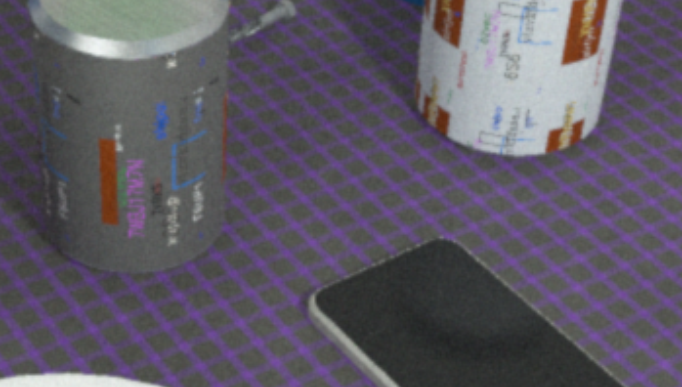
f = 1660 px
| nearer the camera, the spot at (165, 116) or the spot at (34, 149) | The spot at (165, 116) |
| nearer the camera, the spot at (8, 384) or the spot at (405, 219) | The spot at (8, 384) |
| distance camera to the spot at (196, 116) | 61.3 cm |
